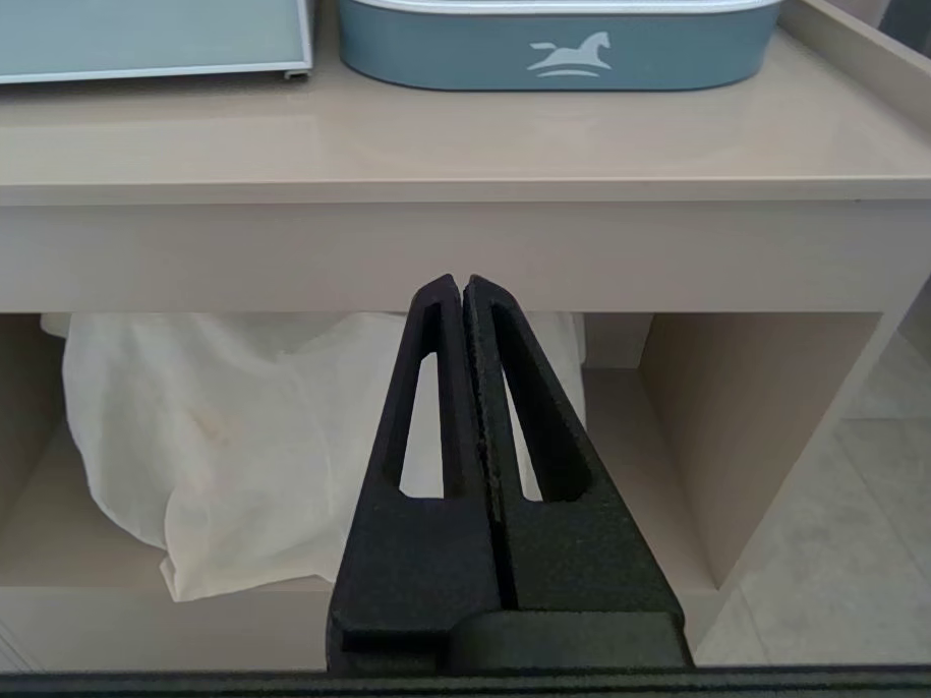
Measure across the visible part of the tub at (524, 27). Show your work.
True size ≈ 30.8 cm
Opposite edges: (341, 27), (774, 27)
Size in the image = 774 − 341 = 433 px
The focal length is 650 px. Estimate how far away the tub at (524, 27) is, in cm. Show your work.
Distance from the camera = focal length × true size / size in the image = 650 × 30.8 / 433 = 46.2 cm
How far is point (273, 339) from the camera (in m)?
0.601
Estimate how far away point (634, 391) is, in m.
0.907
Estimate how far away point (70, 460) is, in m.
0.838
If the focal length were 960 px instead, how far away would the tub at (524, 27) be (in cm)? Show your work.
Distance from the camera = focal length × true size / size in the image = 960 × 30.8 / 433 = 68.3 cm
